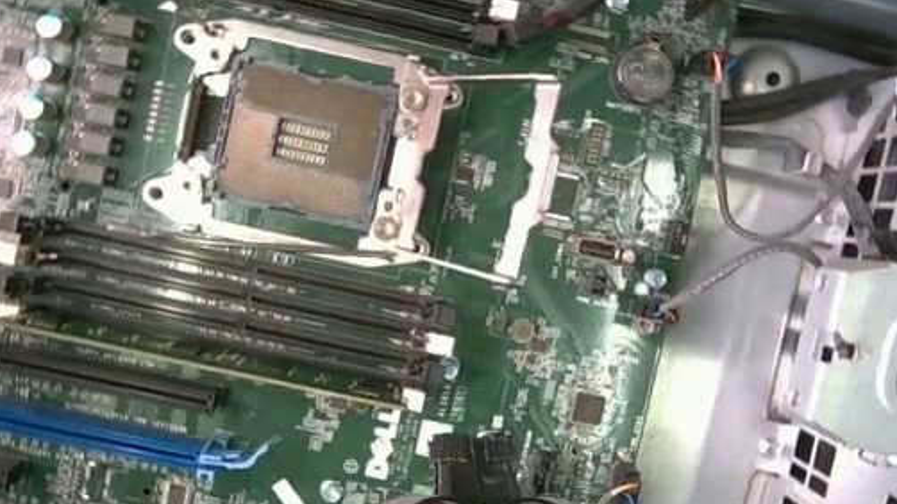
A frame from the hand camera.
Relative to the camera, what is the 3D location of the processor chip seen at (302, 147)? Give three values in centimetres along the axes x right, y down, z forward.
(-4.9, -3.5, 25.0)
